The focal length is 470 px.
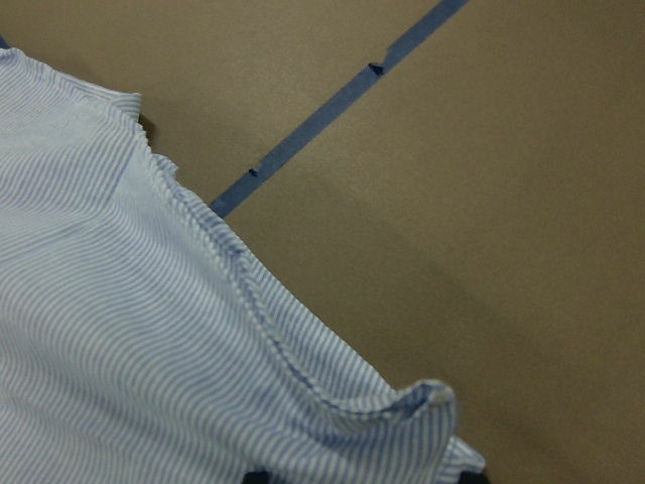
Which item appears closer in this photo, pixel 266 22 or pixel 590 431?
pixel 590 431

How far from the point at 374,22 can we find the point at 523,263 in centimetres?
13.5

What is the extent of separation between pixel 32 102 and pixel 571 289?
273mm

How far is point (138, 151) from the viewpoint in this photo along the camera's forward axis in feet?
0.72

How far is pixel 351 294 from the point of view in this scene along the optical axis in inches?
7.11

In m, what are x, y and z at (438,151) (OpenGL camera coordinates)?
(0.048, 0.037, -0.196)

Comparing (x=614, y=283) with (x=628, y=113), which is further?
(x=628, y=113)

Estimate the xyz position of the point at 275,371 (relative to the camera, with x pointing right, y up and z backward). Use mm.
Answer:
(-17, -47, -168)

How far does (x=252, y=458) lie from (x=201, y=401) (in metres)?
0.03

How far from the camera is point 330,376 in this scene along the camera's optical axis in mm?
165

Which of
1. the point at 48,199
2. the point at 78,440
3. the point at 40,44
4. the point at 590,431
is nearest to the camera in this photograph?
the point at 590,431

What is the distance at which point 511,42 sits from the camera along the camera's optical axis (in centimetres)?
20.8

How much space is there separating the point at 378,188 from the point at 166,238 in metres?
0.09

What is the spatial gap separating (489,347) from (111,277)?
152 mm

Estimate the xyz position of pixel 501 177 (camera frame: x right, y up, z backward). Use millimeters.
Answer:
(71, 25, -187)

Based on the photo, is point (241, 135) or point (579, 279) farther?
point (241, 135)

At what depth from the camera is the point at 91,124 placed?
0.23m

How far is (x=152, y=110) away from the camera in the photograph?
234mm

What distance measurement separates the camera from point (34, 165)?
0.726ft

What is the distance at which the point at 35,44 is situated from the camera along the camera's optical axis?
270 millimetres

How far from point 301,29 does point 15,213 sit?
16.3cm

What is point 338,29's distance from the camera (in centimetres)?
22.8

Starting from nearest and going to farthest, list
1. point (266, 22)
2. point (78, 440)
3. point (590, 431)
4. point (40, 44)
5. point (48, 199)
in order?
point (590, 431)
point (78, 440)
point (48, 199)
point (266, 22)
point (40, 44)
